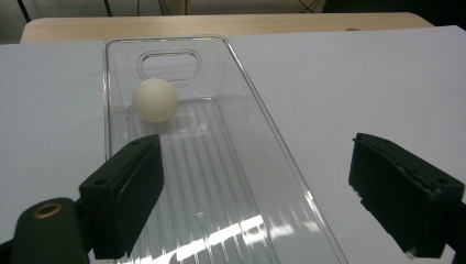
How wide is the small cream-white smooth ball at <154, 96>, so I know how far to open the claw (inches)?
1.5 inches.
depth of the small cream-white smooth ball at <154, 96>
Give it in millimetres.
215 millimetres.
